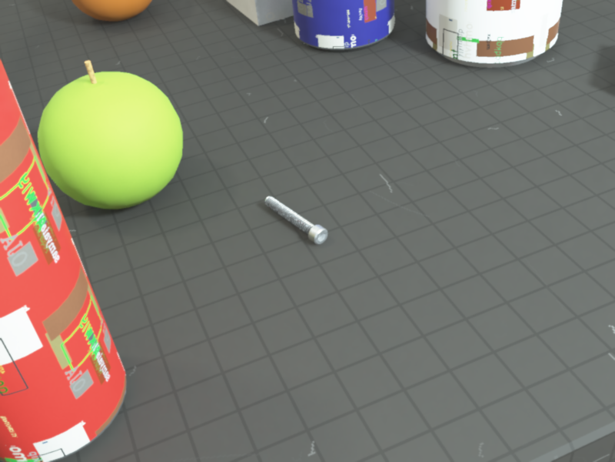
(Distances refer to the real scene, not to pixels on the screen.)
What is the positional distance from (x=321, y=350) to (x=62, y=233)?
4.15 inches

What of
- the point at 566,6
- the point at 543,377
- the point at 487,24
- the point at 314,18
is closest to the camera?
the point at 543,377

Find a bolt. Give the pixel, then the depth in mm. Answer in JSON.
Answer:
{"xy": [300, 222], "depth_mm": 316}

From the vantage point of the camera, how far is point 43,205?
0.643 feet

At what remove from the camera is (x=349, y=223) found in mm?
321

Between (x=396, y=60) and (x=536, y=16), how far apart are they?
0.280 ft

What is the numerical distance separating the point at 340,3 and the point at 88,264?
22.3cm

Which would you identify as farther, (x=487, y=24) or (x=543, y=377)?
(x=487, y=24)

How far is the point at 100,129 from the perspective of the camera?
305 millimetres

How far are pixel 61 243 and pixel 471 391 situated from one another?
0.470 ft

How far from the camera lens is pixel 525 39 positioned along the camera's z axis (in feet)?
1.326

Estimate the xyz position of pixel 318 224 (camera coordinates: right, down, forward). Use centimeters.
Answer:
(0.5, -0.3, 32.3)

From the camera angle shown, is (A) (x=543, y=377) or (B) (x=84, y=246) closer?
(A) (x=543, y=377)

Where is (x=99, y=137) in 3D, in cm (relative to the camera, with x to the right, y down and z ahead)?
(-8.9, -4.0, 30.5)

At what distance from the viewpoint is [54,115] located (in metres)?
0.311

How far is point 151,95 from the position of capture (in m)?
0.322

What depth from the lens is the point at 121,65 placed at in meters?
0.470

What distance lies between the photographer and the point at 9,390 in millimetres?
210
